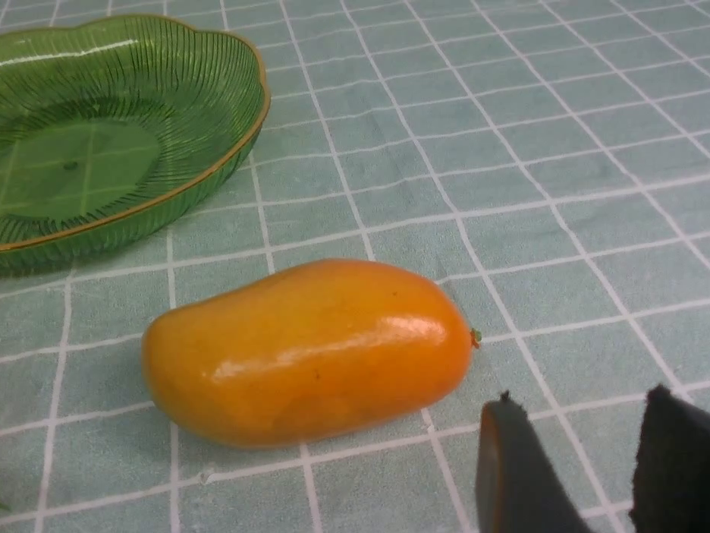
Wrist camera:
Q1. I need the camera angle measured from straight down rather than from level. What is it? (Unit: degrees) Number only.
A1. 49

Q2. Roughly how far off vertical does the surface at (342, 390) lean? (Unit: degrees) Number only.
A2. 21

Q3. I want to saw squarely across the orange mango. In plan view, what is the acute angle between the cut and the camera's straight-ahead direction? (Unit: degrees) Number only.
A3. 13

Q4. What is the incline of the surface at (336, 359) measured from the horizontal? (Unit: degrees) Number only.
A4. 49

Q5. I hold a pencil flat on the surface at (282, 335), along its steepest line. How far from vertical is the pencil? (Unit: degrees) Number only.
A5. 72

